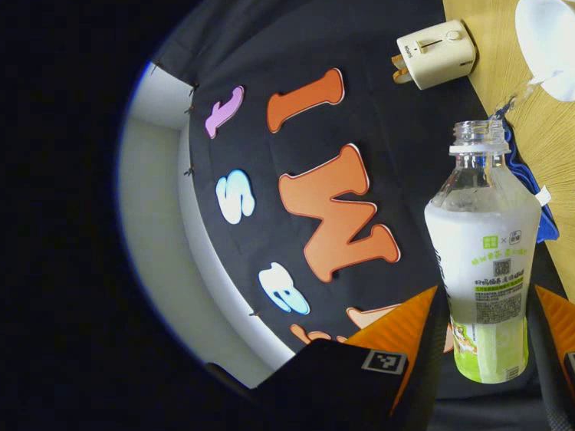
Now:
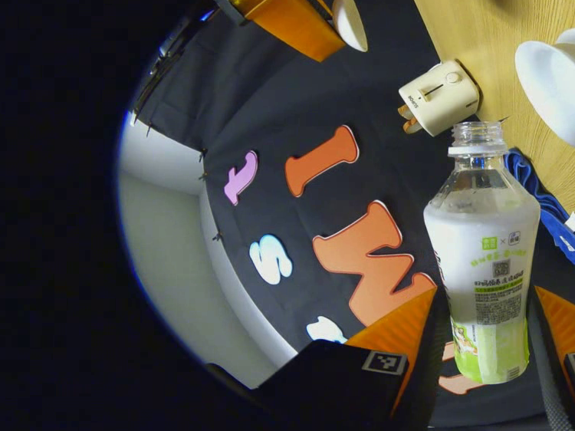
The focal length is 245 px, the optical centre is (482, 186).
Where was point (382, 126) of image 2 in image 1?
[372, 72]
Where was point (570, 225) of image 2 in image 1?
[539, 199]
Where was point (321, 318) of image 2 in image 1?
[274, 265]
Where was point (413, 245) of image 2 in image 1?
[380, 195]
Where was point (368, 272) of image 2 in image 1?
[328, 217]
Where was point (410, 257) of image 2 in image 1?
[373, 206]
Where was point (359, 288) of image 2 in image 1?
[317, 234]
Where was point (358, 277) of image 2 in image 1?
[317, 221]
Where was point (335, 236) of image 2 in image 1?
[302, 176]
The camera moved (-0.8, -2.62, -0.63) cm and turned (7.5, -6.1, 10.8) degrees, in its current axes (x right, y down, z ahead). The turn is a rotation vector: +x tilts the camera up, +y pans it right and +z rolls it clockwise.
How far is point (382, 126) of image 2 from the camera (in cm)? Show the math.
Match in image 1: (372, 72)
Lens distortion: too large to triangulate
Depth ≈ 68.7 cm
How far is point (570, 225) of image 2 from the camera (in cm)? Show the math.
Match in image 1: (539, 199)
Lens distortion: too large to triangulate
Depth ≈ 49.5 cm
